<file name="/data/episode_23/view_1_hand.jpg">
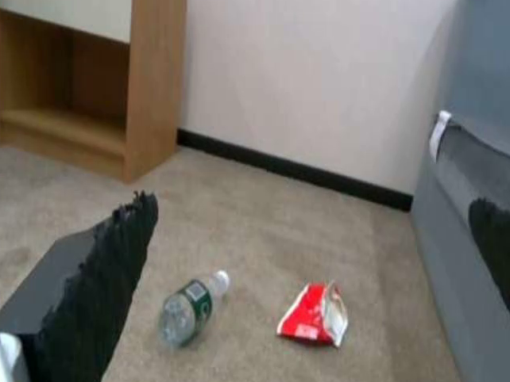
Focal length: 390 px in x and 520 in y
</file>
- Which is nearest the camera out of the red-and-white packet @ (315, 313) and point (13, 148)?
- The red-and-white packet @ (315, 313)
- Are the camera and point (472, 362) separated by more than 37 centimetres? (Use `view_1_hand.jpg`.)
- Yes
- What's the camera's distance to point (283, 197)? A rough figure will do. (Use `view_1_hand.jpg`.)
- 120 centimetres
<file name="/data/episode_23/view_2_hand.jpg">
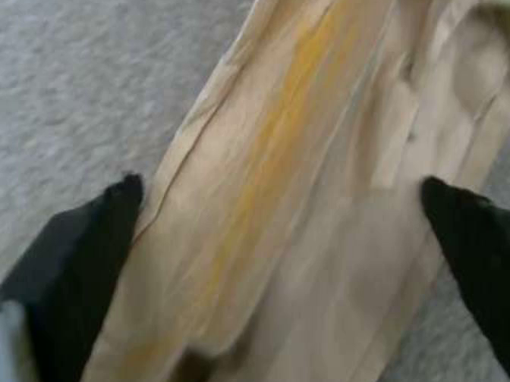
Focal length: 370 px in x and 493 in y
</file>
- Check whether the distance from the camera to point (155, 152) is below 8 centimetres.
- No
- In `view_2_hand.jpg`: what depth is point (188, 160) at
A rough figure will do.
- 15 centimetres
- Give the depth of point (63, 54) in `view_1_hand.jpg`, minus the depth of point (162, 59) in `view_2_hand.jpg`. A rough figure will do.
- 114 centimetres
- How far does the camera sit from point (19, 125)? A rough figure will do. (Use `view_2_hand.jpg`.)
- 16 centimetres
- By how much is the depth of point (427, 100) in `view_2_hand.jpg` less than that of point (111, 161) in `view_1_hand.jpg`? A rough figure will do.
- 92 centimetres
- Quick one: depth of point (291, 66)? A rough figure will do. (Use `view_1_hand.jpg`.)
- 130 centimetres
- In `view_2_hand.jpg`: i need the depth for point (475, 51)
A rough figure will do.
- 16 centimetres
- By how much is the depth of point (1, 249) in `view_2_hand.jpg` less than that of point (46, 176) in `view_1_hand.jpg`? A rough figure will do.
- 86 centimetres
